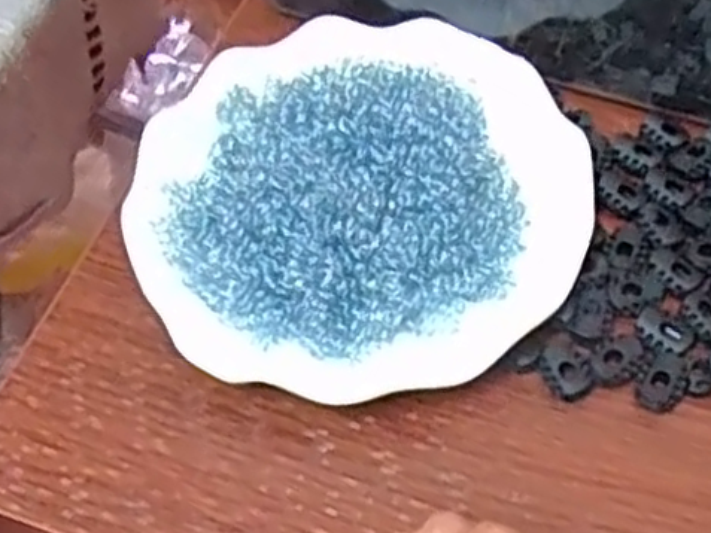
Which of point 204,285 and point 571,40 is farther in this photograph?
point 571,40

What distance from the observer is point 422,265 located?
14.38 inches

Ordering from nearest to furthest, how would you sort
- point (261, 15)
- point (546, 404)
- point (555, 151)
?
1. point (546, 404)
2. point (555, 151)
3. point (261, 15)

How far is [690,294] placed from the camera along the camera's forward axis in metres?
0.369

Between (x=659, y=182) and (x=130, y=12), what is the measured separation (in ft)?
1.266

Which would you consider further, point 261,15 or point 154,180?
point 261,15

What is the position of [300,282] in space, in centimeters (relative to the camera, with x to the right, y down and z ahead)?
(-2.1, 0.6, 36.1)

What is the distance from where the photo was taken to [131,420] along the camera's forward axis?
369 millimetres

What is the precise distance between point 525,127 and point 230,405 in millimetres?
169

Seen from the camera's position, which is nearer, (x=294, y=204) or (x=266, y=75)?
(x=294, y=204)

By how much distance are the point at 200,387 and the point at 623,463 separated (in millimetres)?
163

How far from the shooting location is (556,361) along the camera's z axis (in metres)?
0.360

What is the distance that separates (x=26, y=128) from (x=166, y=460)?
0.275 m

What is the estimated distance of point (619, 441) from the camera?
35.2 cm

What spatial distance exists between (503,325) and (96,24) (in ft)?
1.193

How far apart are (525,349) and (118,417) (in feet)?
0.519

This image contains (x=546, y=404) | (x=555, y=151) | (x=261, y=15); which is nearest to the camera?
(x=546, y=404)

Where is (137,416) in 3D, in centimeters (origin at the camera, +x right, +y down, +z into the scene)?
(-8.4, 5.8, 37.0)

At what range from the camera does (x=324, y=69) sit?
422 millimetres

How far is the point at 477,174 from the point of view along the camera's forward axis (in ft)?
1.274

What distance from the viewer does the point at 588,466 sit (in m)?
0.350

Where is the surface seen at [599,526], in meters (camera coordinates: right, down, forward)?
(0.088, 0.094, 0.340)

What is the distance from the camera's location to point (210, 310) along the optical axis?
365 millimetres
